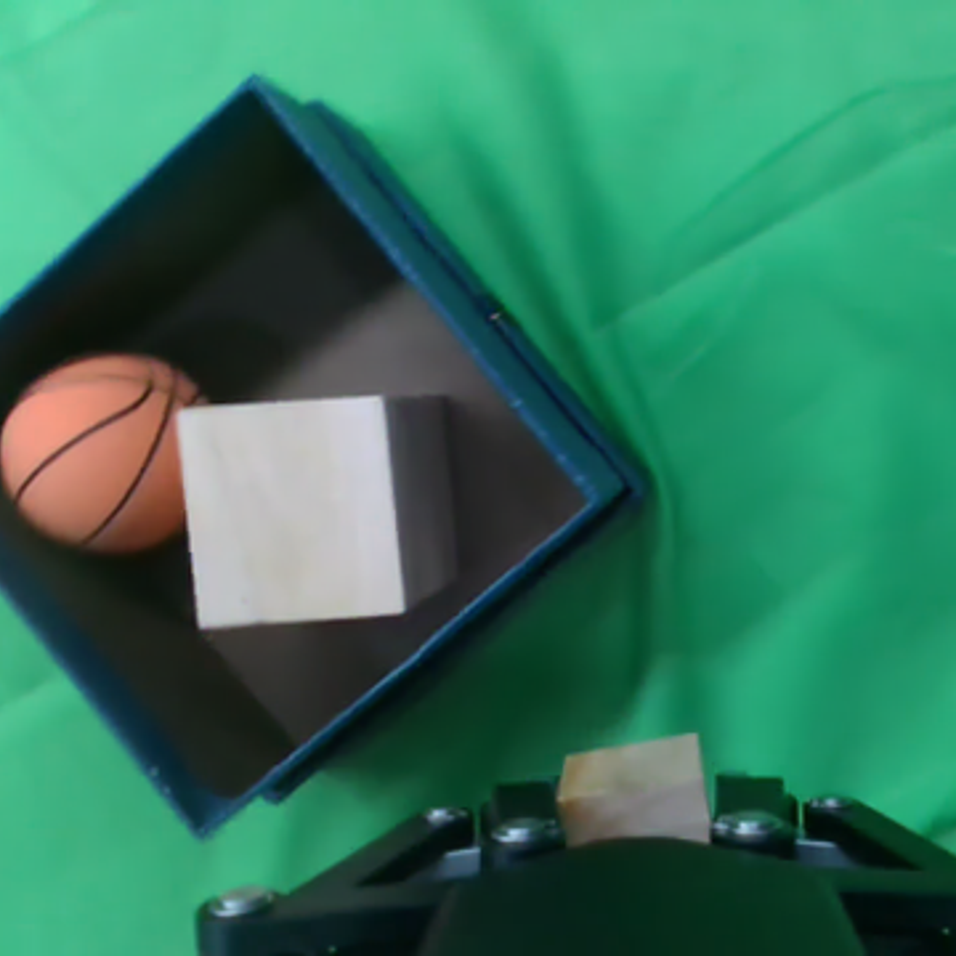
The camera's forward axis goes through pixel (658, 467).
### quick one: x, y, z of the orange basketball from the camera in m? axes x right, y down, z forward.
(-0.158, 0.004, 0.336)

